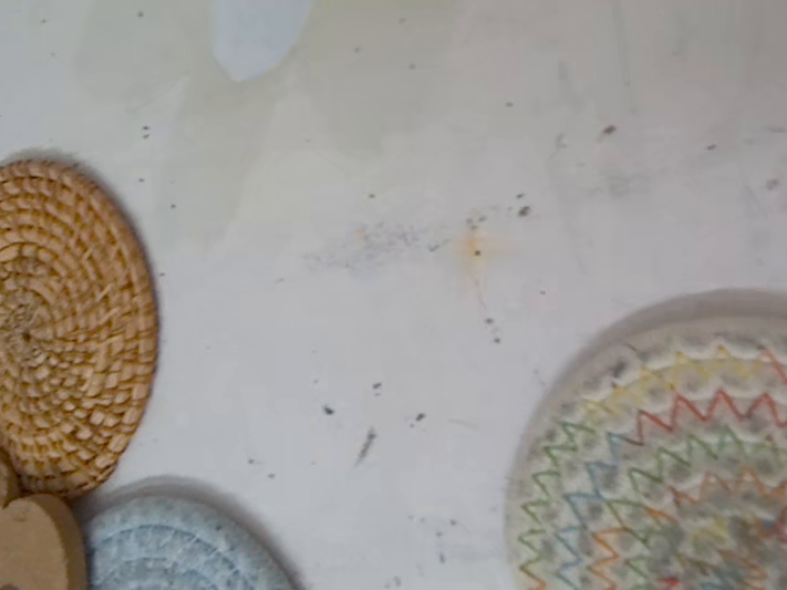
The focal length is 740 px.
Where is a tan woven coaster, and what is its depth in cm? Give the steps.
Pixel: (35, 320)
Edge pixels: (15, 468), (64, 165)
Apparent size = √((64 - 15)² + (468 - 165)²) = 307 px
Real size ≈ 9.9 cm
Depth = focal length × real size / apparent size = 740 × 9.9 / 307 = 23.9 cm
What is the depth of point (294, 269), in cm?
21.7
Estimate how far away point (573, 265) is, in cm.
18.3
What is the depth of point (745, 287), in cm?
16.7
